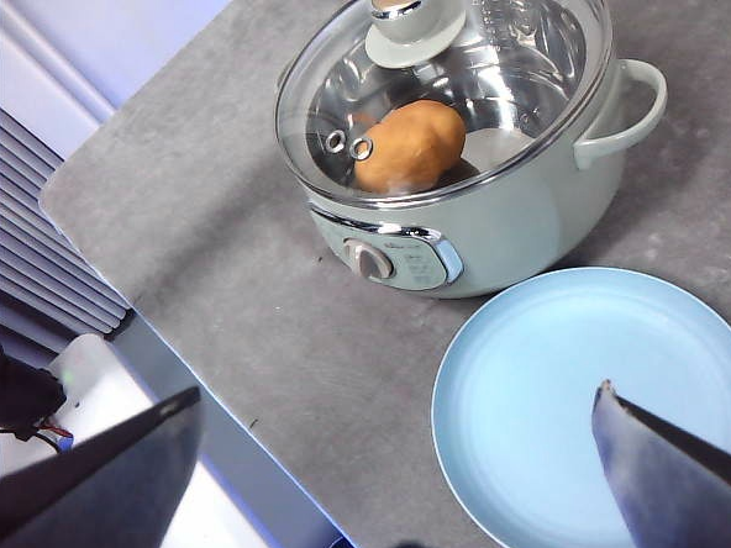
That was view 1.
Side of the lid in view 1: right.
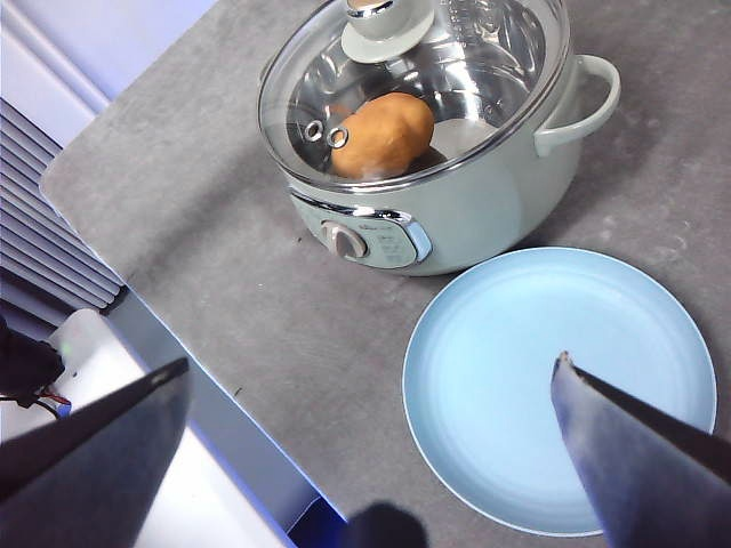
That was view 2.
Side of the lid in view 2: right.
